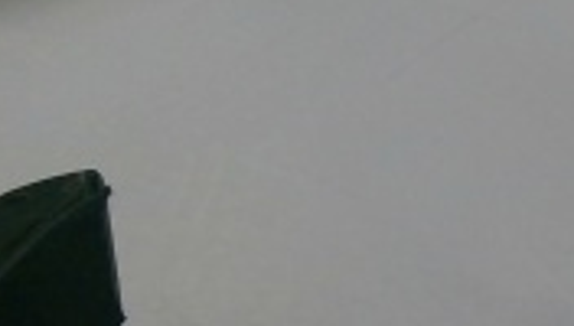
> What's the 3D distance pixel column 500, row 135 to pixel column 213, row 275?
Roughly 108 millimeters in a straight line.
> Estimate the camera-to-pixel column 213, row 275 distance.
Depth: 203 millimeters.
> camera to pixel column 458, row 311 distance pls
Roughly 180 millimeters from the viewpoint.
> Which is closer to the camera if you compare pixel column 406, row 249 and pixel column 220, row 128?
Pixel column 406, row 249, I think.
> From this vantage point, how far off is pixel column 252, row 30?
Its depth is about 324 millimeters.
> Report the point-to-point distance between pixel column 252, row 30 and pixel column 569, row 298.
196 millimeters or so.
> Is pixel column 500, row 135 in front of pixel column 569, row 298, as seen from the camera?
no
